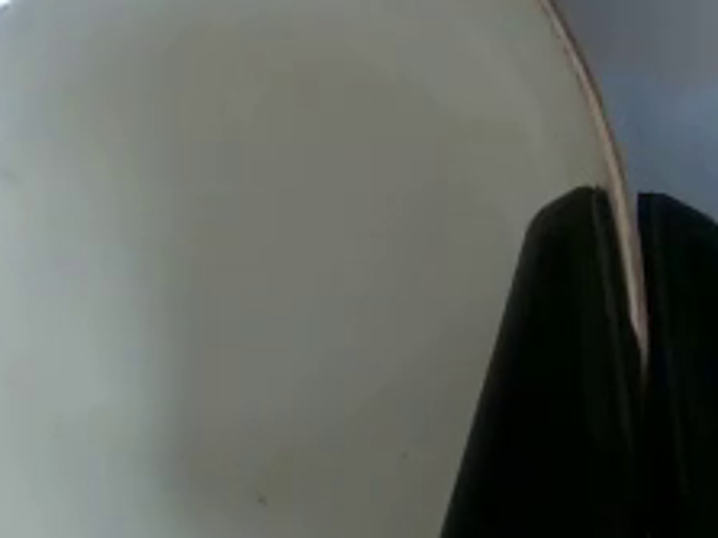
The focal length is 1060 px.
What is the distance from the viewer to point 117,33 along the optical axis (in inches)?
6.88

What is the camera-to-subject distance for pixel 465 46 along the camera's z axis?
14.4cm

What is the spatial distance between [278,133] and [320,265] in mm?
21

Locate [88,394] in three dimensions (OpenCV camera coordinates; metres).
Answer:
(-0.041, 0.020, 0.177)

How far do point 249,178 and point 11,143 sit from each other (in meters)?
0.042

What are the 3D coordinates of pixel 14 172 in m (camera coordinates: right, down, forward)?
(-0.054, -0.016, 0.182)

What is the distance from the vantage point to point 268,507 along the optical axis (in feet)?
0.537

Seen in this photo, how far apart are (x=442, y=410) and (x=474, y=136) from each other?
0.039 meters

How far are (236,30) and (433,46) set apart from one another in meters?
0.034

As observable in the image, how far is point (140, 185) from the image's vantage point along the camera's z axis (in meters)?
0.175

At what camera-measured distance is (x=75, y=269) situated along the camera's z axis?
17.9 centimetres

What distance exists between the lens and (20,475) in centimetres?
17.7

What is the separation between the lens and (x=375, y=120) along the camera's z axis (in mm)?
155

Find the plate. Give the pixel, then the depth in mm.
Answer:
(101,291), 177 mm

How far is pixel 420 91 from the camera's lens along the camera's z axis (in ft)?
0.491
